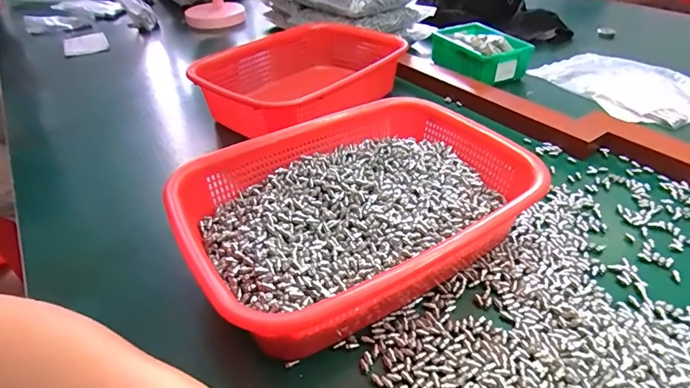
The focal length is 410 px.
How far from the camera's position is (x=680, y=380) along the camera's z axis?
10.05 inches

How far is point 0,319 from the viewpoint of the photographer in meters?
0.242

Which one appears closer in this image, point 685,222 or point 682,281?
point 682,281

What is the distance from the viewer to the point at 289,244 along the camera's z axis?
32.1 centimetres

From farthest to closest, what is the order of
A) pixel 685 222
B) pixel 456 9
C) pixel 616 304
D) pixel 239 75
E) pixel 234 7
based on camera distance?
pixel 234 7 > pixel 456 9 > pixel 239 75 > pixel 685 222 > pixel 616 304

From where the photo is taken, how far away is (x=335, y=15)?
2.428 feet

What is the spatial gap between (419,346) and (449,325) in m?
0.031

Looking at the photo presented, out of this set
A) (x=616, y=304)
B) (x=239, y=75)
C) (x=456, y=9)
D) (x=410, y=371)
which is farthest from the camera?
(x=456, y=9)

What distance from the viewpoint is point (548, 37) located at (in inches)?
30.98

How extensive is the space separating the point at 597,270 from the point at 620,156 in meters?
0.201

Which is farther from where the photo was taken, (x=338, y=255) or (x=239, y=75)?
(x=239, y=75)

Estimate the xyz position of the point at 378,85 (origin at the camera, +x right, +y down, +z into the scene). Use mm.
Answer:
(47, -154, 579)

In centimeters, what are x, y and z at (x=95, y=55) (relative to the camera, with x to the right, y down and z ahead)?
(-48.4, -26.9, 79.2)

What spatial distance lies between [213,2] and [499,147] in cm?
89.3

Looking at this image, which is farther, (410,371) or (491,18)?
(491,18)

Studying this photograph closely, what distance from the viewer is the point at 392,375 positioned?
10.73 inches

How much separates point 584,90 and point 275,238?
53.1cm

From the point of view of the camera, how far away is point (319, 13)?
0.782 metres

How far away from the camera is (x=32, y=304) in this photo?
257mm

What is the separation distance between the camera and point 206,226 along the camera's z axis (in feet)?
1.156

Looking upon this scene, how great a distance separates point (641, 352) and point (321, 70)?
591 mm

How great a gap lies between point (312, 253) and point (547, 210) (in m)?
0.240

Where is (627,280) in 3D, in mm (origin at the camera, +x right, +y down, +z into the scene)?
(229, 71, 331)
